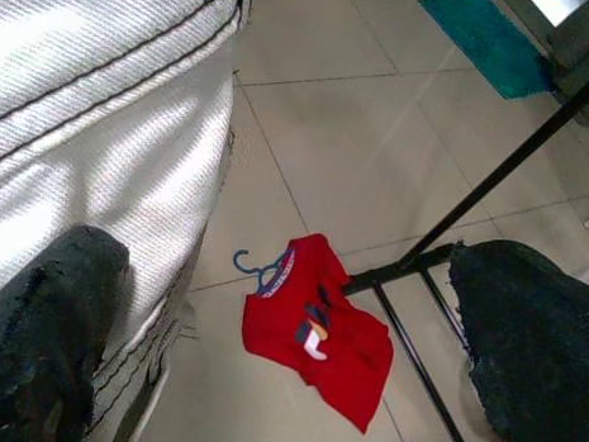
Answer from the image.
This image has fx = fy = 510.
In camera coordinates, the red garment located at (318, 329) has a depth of 0.97 m.
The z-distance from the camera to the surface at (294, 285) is 1.00 m.
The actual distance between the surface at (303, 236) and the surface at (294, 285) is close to 0.12 m.
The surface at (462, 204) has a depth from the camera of 0.92 m.
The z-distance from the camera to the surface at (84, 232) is 0.09 m.
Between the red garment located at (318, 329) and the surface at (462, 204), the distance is 0.35 m.
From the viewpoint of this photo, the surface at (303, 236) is 1.08 m away.
